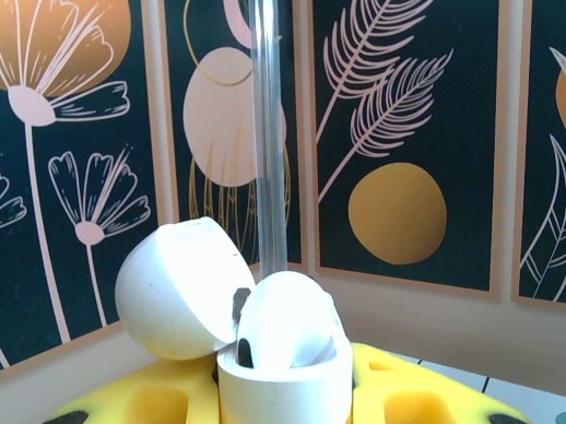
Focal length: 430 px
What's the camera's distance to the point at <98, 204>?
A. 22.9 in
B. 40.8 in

A

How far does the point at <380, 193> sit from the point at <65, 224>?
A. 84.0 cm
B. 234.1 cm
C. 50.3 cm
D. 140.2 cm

C

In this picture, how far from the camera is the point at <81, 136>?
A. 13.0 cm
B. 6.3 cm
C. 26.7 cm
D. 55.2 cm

D

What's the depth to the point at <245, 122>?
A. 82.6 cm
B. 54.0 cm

A

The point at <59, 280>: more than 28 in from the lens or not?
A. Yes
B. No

B

